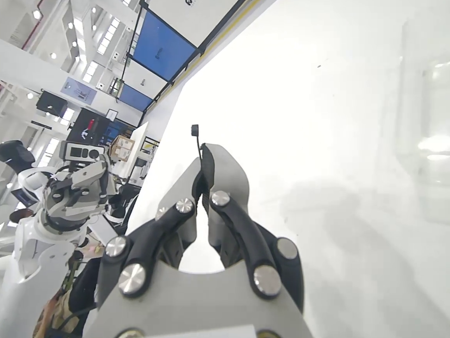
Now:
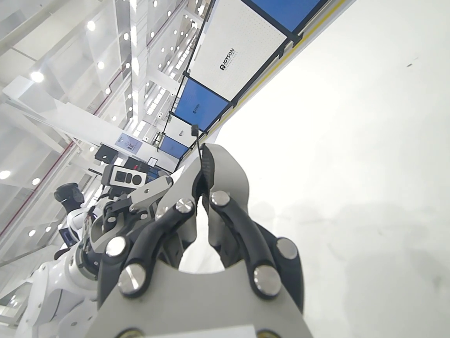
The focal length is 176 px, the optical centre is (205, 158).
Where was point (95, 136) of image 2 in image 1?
[31, 80]
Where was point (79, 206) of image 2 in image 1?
[30, 166]
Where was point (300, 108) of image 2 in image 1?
[249, 86]
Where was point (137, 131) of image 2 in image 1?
[88, 75]
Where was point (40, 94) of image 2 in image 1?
out of view
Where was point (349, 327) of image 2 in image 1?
hidden
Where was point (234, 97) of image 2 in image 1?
[202, 43]
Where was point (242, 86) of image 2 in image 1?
[210, 29]
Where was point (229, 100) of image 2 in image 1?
[196, 45]
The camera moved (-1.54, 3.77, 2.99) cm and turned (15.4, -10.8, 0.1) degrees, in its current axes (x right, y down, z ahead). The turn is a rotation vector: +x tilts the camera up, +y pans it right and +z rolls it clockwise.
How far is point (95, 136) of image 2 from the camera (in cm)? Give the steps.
In image 1: (31, 80)
Lens distortion: too large to triangulate
Depth ≈ 425.9 cm
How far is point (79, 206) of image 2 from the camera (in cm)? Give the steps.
In image 1: (30, 166)
Lens distortion: too large to triangulate
Depth ≈ 154.6 cm
